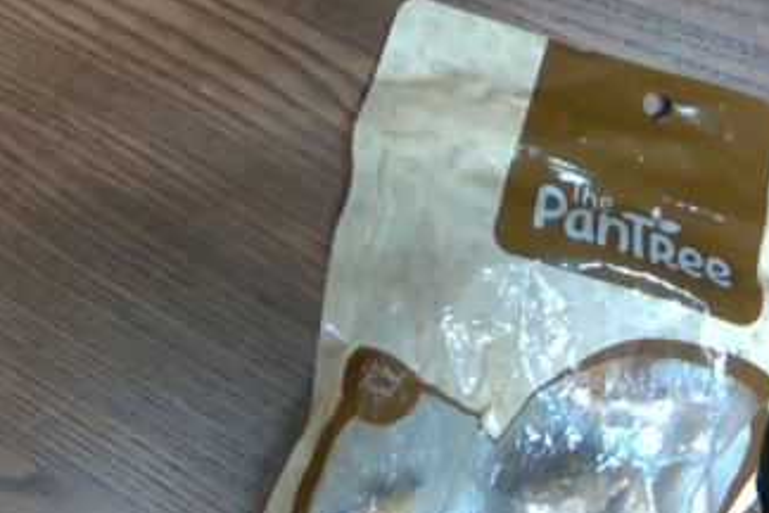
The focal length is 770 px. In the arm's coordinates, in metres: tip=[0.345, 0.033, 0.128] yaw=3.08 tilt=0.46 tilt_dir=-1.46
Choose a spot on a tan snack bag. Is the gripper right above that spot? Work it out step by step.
Tan snack bag: pixel (632, 243)
Spot straight below the gripper: (374, 282)
Offset right in the image: about 0.067 m
Offset up in the image: about 0.013 m
Image right, in the arm's axes = (cos(yaw), sin(yaw)) = (cos(3.08), sin(3.08)) = (-0.998, 0.062)
Image up, in the arm's axes = (-sin(yaw), cos(yaw)) = (-0.062, -0.998)
Move = offset right * image right + offset up * image up = 0.067 * (-0.998, 0.062) + 0.013 * (-0.062, -0.998) = (-0.068, -0.009) m
Target = tip + move = (0.345, 0.033) + (-0.068, -0.009) = (0.277, 0.024) m
Distance to move = sqrt((-0.068)^2 + (-0.009)^2) = 0.069 m
Lined up (within 0.02 m)? 0.069 >= 0.02, so no
